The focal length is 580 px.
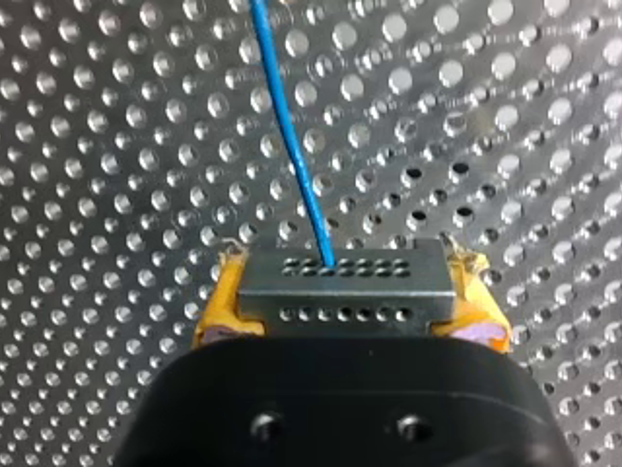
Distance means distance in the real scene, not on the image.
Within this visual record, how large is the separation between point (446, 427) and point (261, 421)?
2.3 centimetres

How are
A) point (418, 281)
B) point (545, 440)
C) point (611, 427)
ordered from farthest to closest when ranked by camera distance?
point (611, 427)
point (418, 281)
point (545, 440)

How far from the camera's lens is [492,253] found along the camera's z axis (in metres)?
0.251

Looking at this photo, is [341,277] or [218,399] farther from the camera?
[341,277]

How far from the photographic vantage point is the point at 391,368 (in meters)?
0.081

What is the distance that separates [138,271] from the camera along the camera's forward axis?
0.302 m

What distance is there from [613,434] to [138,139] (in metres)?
0.262

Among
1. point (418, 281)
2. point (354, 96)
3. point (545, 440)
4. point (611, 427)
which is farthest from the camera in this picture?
point (611, 427)

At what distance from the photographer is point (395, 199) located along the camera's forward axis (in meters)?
0.255

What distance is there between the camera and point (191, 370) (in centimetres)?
8.4

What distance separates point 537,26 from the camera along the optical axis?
214mm

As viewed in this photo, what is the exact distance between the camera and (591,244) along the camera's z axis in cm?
23.9

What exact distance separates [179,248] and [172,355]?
0.066m

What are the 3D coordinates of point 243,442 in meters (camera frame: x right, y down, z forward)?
(-0.008, 0.025, 0.071)

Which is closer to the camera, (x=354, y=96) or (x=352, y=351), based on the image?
(x=352, y=351)

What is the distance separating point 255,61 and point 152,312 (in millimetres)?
144

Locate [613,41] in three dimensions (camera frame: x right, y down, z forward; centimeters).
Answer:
(11.1, -7.0, 21.0)

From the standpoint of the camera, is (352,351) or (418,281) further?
(418,281)

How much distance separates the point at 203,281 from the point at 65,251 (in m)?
0.076

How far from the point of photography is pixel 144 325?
316 millimetres

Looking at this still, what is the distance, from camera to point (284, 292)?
117 mm

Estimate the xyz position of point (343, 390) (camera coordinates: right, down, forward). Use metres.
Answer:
(0.004, 0.021, 0.078)

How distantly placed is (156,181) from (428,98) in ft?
0.434
